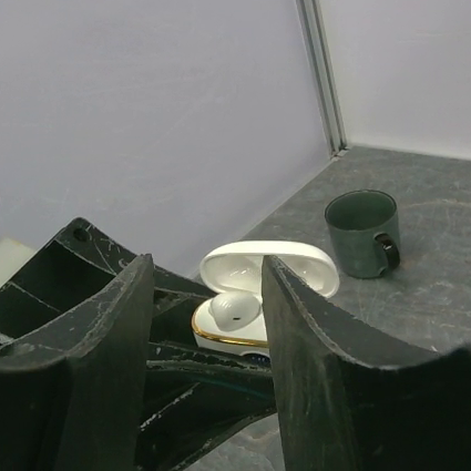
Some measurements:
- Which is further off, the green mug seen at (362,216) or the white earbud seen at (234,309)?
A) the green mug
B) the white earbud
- A)
